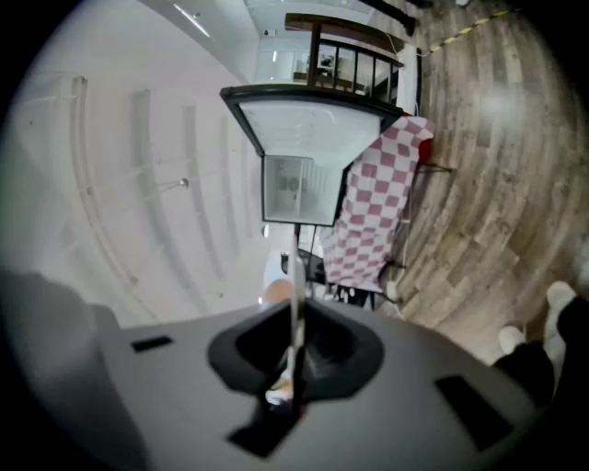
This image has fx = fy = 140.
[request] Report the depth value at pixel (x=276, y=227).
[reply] Roughly 4.13 metres.
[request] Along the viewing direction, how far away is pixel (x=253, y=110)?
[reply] 0.29 metres from the camera.
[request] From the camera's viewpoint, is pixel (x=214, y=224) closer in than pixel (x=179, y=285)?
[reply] no
